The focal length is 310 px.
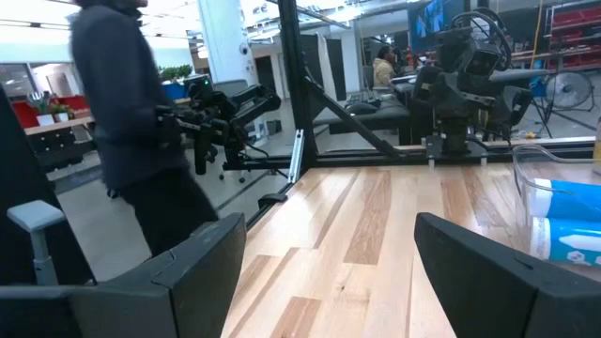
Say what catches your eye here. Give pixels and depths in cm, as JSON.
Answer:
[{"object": "person", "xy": [123, 122], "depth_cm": 70.6}]

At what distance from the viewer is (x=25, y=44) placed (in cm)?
397.8

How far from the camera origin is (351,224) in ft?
1.650

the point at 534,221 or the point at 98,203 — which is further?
the point at 98,203

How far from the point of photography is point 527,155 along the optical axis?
0.653 m

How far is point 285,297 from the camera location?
359 millimetres

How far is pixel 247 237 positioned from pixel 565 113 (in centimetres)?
527.2

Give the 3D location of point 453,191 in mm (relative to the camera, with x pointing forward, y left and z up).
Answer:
(567, -284, -38)

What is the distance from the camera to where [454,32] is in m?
0.556

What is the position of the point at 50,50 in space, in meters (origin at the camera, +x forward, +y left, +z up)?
(4.167, 3.474, 1.667)

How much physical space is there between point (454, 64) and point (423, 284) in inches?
16.00

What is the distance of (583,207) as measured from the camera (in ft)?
1.105

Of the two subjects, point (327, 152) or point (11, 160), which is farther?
point (11, 160)

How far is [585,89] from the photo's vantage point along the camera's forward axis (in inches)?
157.97

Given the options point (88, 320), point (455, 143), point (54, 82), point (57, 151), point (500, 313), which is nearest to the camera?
point (88, 320)

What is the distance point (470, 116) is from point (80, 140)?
10.696ft

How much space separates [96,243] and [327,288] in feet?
9.051

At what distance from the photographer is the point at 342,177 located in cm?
72.1
